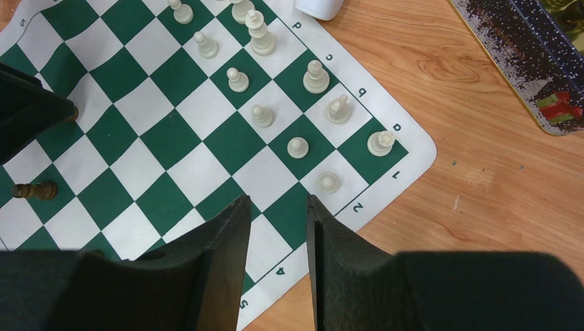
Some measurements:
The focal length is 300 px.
Q1. How far does the arm still need to advance before the fingertips are even with the board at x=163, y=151?
Options: 0.291 m | 0.557 m | 0.080 m | 0.152 m
A1. 0.080 m

Q2. Tell me the along-axis distance from the gripper's tips to the brown pawn at x=43, y=191.
Options: 0.053 m | 0.099 m
A2. 0.053 m

Q3. How far to the side of the end effector does the brown pawn at x=43, y=191 lie?
Options: 0.192 m left | 0.192 m right
A3. 0.192 m left

